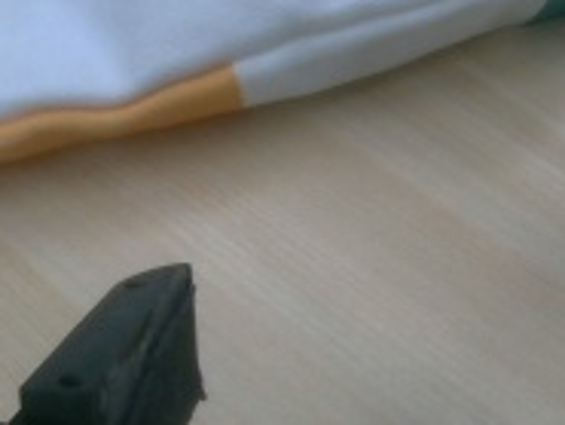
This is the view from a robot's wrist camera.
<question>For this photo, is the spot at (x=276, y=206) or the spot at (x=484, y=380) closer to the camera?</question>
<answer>The spot at (x=484, y=380)</answer>
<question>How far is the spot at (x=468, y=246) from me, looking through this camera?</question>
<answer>6.6in</answer>
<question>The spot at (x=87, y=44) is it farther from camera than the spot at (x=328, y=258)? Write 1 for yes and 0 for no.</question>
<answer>1</answer>
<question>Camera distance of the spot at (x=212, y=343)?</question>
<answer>6.3in</answer>
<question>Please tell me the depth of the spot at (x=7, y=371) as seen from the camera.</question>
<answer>6.4in</answer>
